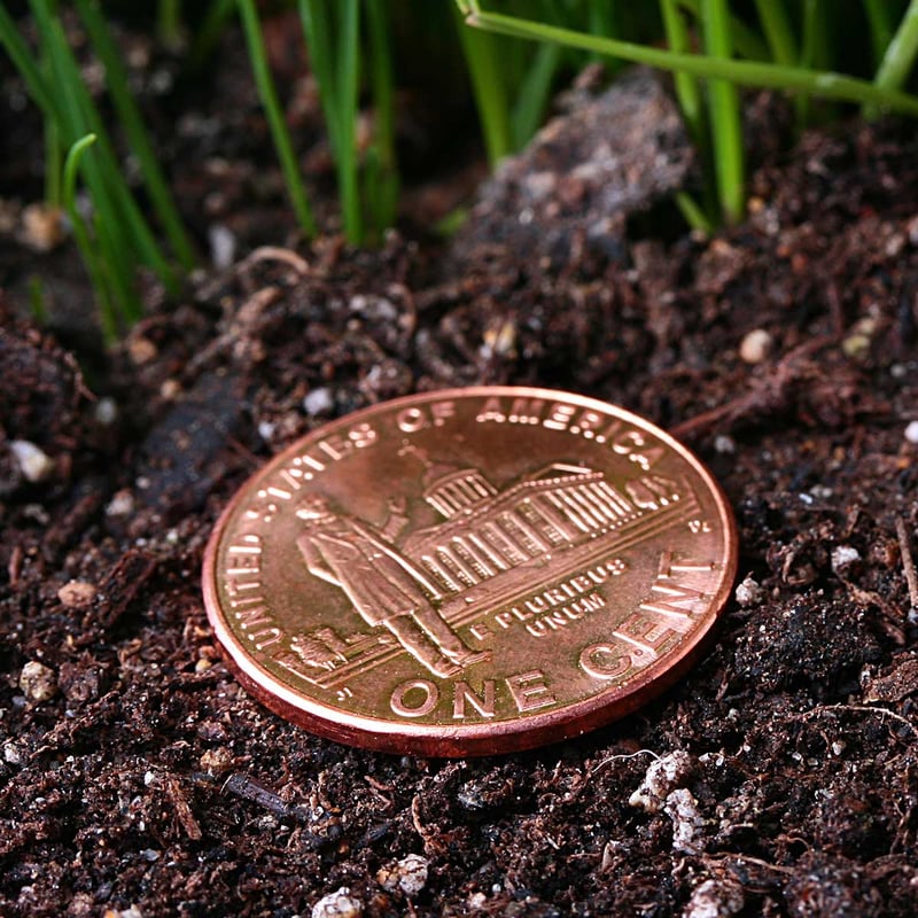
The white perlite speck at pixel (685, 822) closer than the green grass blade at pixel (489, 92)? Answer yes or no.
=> yes
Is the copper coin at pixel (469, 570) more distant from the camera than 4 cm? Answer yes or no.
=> yes
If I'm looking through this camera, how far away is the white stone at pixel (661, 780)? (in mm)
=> 63 mm
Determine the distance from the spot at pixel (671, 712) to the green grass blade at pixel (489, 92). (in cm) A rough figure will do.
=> 3 cm
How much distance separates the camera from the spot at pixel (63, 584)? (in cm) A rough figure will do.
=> 7 cm
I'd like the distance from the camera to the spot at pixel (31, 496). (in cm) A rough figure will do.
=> 8 cm
